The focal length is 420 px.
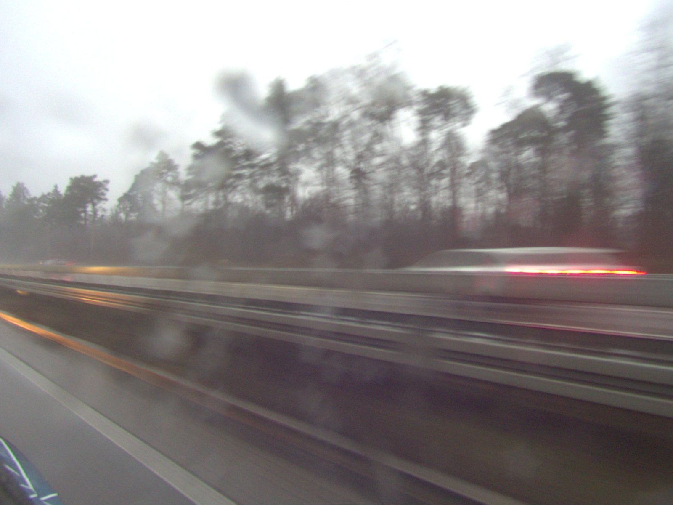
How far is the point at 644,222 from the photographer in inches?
331

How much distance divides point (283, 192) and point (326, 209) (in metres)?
7.09

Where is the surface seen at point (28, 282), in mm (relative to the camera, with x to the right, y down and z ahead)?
(-10578, 986, 14727)

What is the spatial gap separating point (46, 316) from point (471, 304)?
10.3 metres

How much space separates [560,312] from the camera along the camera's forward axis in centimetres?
317

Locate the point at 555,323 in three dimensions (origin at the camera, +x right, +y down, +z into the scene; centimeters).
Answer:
(186, 59, 351)

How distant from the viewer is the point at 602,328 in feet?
10.3

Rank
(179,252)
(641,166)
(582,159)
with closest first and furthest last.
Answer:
(641,166) < (582,159) < (179,252)

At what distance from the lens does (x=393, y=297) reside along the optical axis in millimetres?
4013

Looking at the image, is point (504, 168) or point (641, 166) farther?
point (504, 168)

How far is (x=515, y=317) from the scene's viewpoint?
11.3 ft

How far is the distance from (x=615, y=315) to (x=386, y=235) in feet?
118

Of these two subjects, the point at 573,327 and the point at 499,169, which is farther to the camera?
the point at 499,169

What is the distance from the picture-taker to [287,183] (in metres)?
47.2

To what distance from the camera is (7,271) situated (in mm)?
17550

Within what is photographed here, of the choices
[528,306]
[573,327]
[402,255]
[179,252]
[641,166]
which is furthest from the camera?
[179,252]

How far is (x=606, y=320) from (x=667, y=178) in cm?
697

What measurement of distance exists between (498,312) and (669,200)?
278 inches

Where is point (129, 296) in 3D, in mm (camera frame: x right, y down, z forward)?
(-3835, 791, 7913)

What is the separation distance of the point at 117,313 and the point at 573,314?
10.8 meters

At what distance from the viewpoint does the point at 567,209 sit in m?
46.2

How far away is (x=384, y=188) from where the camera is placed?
38823 millimetres

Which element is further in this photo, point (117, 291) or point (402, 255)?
point (402, 255)
